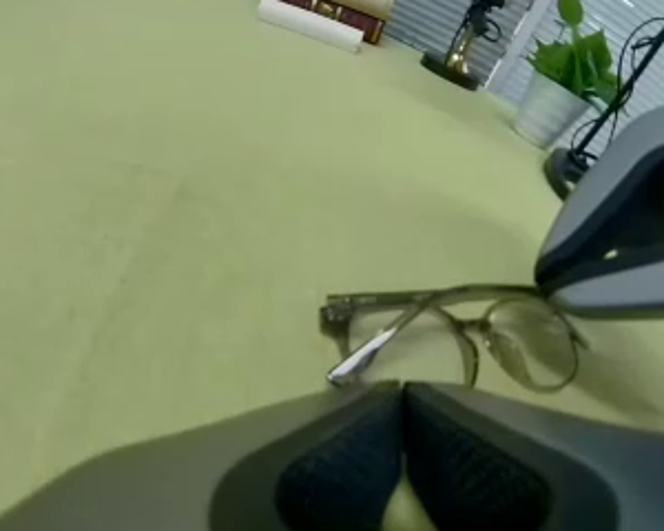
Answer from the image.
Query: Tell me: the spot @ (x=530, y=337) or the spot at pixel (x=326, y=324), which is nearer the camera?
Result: spot at pixel (x=326, y=324)
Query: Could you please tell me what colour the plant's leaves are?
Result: Bright green
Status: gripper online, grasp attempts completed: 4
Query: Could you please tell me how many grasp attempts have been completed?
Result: 4 grasp attempts
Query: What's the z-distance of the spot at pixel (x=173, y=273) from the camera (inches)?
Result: 5.3
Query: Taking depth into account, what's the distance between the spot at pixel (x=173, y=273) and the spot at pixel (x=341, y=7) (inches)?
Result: 23.0
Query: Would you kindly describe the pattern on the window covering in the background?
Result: It has a pattern of narrow parallel stripes, like the slats of a blind.
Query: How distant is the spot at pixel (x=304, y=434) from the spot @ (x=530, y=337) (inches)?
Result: 5.4
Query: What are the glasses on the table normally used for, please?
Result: Helping someone see clearly
